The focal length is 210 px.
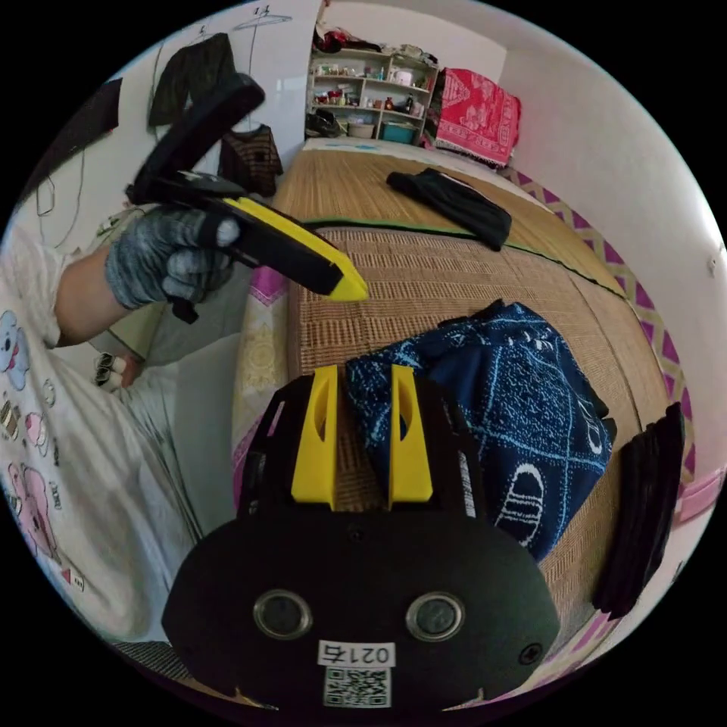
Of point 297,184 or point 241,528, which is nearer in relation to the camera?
point 241,528

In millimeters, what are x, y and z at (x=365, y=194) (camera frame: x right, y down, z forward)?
(-2, -473, 465)

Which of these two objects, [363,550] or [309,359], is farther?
[309,359]

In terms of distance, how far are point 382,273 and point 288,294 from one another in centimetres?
14.3

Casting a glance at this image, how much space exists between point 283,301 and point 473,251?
402mm

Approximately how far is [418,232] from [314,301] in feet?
0.969

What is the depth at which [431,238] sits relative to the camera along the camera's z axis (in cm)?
38.8

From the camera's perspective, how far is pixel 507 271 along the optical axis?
15.08 inches

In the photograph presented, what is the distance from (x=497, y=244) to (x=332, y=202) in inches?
16.26

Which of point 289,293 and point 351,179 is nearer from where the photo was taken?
point 289,293

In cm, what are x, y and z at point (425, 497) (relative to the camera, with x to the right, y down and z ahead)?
(1.9, 4.0, 5.9)

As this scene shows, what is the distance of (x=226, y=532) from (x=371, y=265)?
13.71 inches

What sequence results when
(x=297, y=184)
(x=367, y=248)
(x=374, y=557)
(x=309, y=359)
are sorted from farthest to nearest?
(x=297, y=184) → (x=367, y=248) → (x=309, y=359) → (x=374, y=557)

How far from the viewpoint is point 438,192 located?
0.449 meters

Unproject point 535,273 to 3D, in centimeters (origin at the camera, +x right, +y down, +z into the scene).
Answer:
(43.8, -24.7, 41.7)

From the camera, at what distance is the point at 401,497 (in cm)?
6.0

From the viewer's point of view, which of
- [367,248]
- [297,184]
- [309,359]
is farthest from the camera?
[297,184]

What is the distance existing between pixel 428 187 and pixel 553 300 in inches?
17.79

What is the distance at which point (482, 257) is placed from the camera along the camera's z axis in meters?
0.387

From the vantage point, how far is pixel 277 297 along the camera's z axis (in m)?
0.274

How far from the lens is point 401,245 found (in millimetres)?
357

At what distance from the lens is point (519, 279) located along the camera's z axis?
0.380m

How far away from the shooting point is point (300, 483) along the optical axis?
0.063 meters
